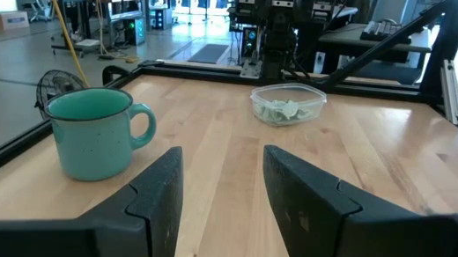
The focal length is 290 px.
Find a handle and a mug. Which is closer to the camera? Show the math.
Handle: at (138, 142), depth ~ 42.4 cm
Mug: at (90, 129), depth ~ 33.9 cm
Compare the depths: 33.9 < 42.4
Closer: mug
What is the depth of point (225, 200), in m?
0.351
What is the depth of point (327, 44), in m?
1.168
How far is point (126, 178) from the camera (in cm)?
38.4
